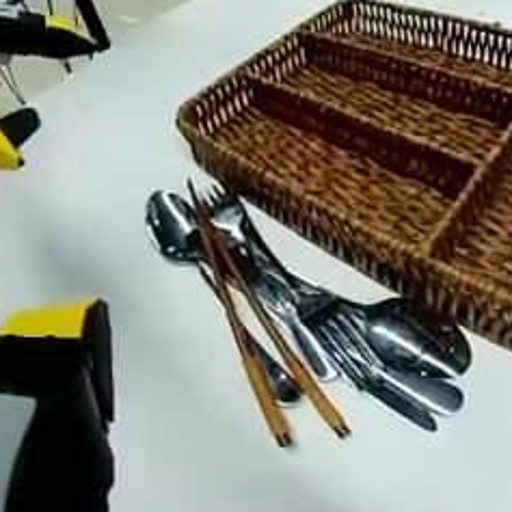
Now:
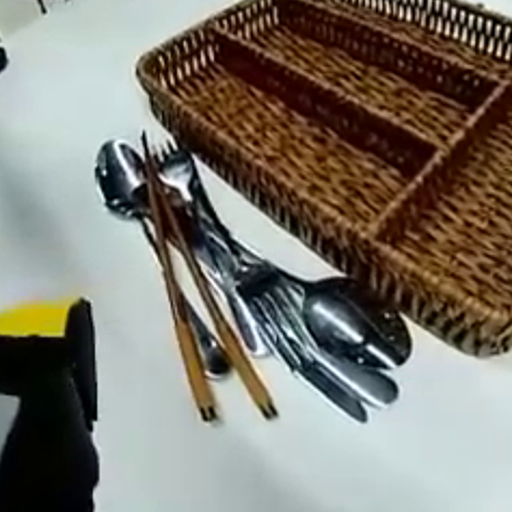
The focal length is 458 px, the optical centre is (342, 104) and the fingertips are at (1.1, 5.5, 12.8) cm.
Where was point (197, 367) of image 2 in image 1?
[268, 397]
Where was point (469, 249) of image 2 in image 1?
out of view
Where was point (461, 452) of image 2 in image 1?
out of view
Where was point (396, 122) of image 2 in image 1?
[433, 145]
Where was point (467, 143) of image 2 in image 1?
[503, 158]
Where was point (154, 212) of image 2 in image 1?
[210, 256]
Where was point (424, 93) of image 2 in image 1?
[455, 116]
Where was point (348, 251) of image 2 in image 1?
[404, 272]
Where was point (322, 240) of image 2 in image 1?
[377, 265]
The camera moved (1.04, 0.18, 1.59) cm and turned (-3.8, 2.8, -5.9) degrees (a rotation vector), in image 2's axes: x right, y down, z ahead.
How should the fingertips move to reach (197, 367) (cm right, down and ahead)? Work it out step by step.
Same point in image 1: (268, 397)
Lens distortion: too large to triangulate
Depth ≈ 21.5 cm
Right of the camera ≈ -8.1 cm
Down from the camera ≈ 14.7 cm
Offset = (right, down, depth) - fingertips = (-8.1, 14.7, 21.5) - (1.1, 5.5, 12.8) = (-9.2, 9.2, 8.7) cm
Is that point where the fingertips would close? no
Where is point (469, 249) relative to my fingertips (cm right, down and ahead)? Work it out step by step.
Same point in image 1: out of view, so can't triangulate
Depth ≈ 27.0 cm
Right of the camera ≈ 8.0 cm
Down from the camera ≈ 9.1 cm
Offset = (right, down, depth) - fingertips = (8.0, 9.1, 27.0) - (1.1, 5.5, 12.8) = (6.9, 3.6, 14.2) cm
Is that point where the fingertips would close? no
